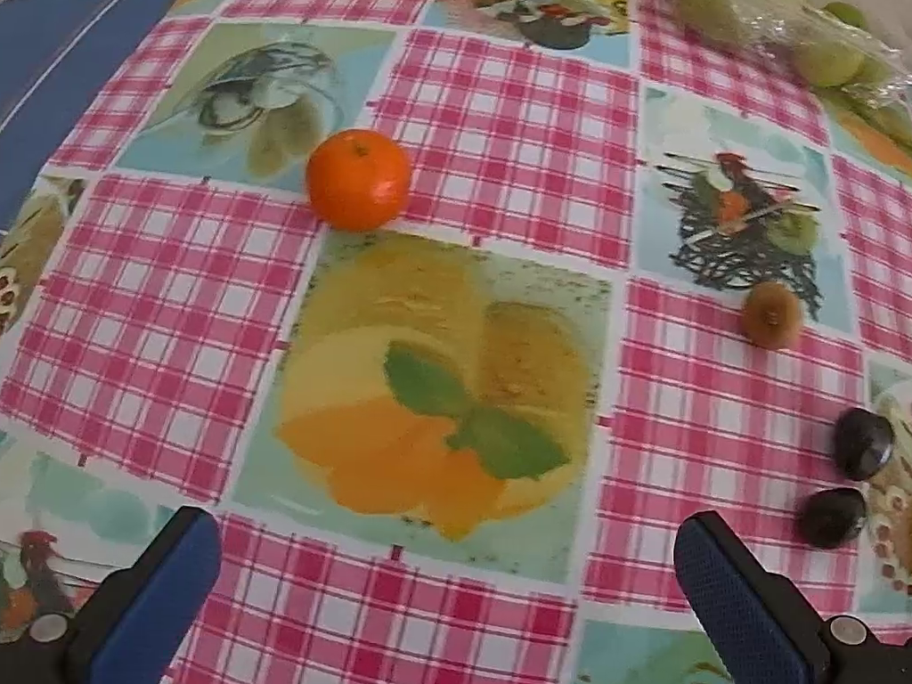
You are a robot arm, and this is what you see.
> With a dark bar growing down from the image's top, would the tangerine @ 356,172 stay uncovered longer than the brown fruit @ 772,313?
no
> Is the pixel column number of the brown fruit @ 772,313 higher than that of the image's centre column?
yes
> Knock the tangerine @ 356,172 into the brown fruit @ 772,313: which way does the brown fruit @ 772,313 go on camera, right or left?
right
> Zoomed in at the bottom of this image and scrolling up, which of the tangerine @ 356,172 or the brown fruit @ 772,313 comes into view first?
the brown fruit
